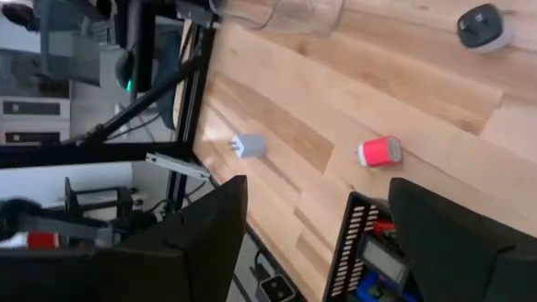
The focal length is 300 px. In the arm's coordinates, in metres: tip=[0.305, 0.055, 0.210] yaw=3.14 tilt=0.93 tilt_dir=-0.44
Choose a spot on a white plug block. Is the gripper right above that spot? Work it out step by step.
White plug block: at (247, 145)
Spot straight below the gripper: (509, 158)
Error right in the picture ≈ -0.342 m
Error up in the picture ≈ 0.002 m
Picture right, in the arm's axes = (cos(yaw), sin(yaw)) = (cos(3.14), sin(3.14)) = (-1.000, 0.002)
Picture up, in the arm's axes = (-sin(yaw), cos(yaw)) = (-0.002, -1.000)
Move = error right × picture right + error up × picture up = -0.342 × (-1.000, 0.002) + 0.002 × (-0.002, -1.000) = (0.342, -0.003) m
Target = tip + move = (0.305, 0.055) + (0.342, -0.003) = (0.647, 0.052) m
Distance to move = √(0.342² + (-0.003)²) = 0.342 m
Lined up (within 0.02 m)? 0.342 ≥ 0.02, so no
